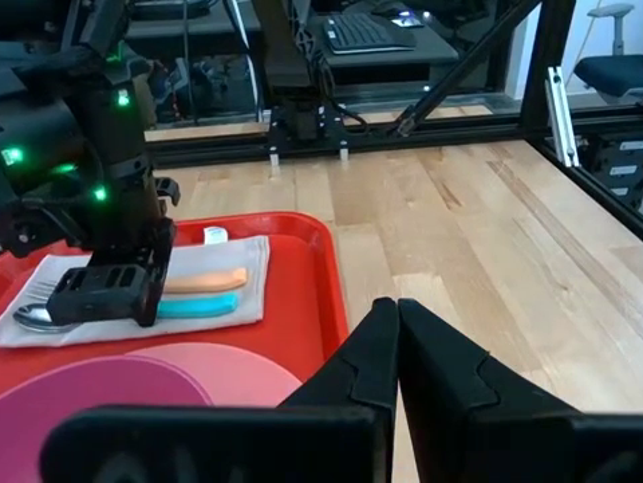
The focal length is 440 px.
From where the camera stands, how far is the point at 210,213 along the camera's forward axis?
555 millimetres

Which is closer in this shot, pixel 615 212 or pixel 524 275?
pixel 524 275

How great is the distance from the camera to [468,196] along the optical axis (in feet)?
1.808

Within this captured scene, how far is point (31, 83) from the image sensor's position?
0.801ft

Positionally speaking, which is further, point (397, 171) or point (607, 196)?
point (397, 171)

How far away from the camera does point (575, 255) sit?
43.9 centimetres

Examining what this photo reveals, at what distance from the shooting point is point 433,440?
0.072m

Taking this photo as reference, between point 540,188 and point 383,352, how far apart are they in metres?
0.563

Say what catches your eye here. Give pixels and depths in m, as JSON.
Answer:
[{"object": "teal-handled spoon", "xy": [196, 307], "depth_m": 0.395}]

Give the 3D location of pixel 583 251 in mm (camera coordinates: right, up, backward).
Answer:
(278, -11, -444)

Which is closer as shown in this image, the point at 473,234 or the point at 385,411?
the point at 385,411

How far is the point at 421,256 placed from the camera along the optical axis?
0.453 meters

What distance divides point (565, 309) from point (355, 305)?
0.623 feet

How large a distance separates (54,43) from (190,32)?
0.701m

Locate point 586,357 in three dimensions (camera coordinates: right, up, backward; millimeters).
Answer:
(211, -93, -333)

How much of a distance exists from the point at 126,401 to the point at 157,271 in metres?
0.107

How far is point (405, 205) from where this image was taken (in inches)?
21.32

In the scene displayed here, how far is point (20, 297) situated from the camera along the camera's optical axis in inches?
16.05
